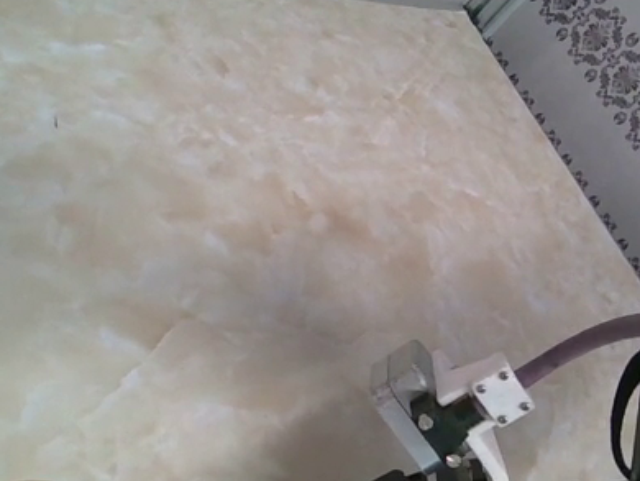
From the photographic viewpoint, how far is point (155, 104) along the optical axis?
1.338 ft

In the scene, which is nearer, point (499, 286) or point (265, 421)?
point (265, 421)

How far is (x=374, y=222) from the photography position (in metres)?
0.458

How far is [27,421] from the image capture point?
0.274m

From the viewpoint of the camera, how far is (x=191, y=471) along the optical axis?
0.974ft

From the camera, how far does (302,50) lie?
0.521 meters

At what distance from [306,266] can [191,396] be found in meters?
0.117

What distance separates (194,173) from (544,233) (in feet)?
1.079

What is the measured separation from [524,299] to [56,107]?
0.355 metres

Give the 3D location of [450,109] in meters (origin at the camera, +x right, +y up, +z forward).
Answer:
(0.121, 0.120, 0.597)

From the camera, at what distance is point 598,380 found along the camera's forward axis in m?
0.499

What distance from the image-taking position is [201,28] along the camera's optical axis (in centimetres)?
46.9

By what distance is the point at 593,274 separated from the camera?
58.1 centimetres

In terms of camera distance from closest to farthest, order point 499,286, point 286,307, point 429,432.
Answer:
point 429,432, point 286,307, point 499,286

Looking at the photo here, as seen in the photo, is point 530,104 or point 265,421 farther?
point 530,104

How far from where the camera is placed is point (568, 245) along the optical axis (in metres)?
0.584

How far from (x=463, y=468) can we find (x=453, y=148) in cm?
35.0

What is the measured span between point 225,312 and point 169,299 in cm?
3.1

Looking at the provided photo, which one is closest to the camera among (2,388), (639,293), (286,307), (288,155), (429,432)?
(429,432)

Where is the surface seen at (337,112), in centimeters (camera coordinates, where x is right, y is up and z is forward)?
(1.4, 9.7, 50.1)

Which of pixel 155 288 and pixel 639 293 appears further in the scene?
pixel 639 293

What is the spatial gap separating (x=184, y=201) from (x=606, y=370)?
36.4 cm

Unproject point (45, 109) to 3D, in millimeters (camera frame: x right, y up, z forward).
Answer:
(-148, 70, 364)
